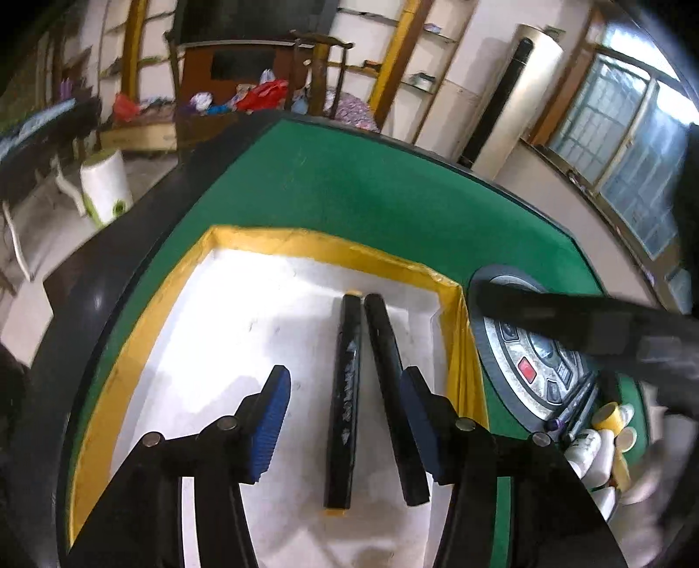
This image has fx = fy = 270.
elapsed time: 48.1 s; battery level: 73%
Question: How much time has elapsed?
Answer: The elapsed time is 48.1 s.

Question: What distance is point (185, 138) from the camera at? Tell me briefly.
Answer: From the lens, point (185, 138) is about 86.0 cm away.

Question: Check whether point (359, 524) lies at a greater depth than point (175, 261). Return a boolean.
Answer: false

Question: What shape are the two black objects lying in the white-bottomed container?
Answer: Long, thin sticks

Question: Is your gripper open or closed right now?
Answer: My gripper is open.

Question: Do you think point (513, 233) or the green worktop at (371, 183) is closer to the camera? Answer in a sentence.
Answer: Looking at point (513, 233) and the green worktop at (371, 183), the camera sits closer to the green worktop at (371, 183).

Question: point (329, 386) vs point (402, 158), which is further away
Answer in a sentence.
Answer: In terms of distance to the camera, between point (329, 386) and point (402, 158) the larger belongs to point (402, 158).

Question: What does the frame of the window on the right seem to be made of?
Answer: Brown wood

